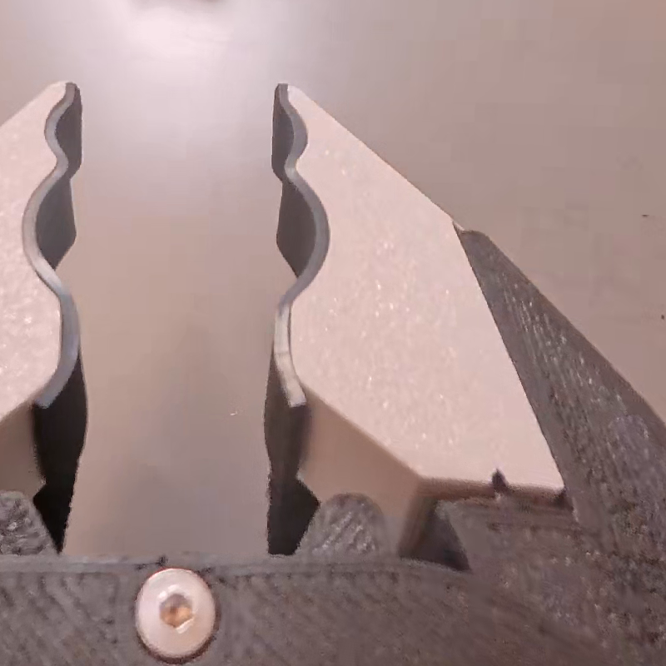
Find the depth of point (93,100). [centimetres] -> Approx. 21.7 cm.
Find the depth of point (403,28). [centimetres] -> Approx. 23.9 cm.
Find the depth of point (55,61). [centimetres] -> Approx. 22.1 cm.
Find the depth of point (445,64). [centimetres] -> Approx. 23.4 cm.
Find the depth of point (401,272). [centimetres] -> Approx. 9.2 cm.
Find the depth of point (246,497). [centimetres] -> Approx. 17.9 cm.
